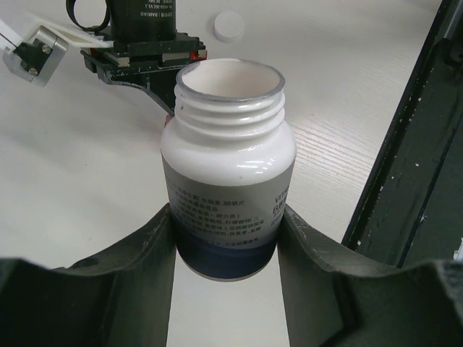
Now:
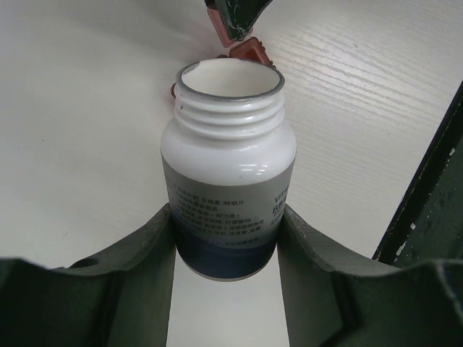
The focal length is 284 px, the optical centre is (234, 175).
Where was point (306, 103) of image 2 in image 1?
hidden
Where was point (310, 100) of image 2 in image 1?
hidden
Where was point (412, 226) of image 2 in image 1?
[358, 243]
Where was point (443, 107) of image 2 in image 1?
[372, 157]
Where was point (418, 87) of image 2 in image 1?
[355, 144]
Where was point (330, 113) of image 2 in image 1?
[297, 157]
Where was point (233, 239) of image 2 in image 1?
moved
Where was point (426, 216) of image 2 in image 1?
[367, 235]
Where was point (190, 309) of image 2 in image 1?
[184, 309]
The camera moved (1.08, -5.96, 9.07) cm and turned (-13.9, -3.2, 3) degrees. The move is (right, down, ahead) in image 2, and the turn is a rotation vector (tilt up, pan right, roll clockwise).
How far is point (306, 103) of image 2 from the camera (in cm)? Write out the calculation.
Same point in image 1: hidden, so can't triangulate
Depth by eye ≈ 25.8 cm
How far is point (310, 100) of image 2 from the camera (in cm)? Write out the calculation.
Same point in image 1: hidden, so can't triangulate
Depth by eye ≈ 25.8 cm
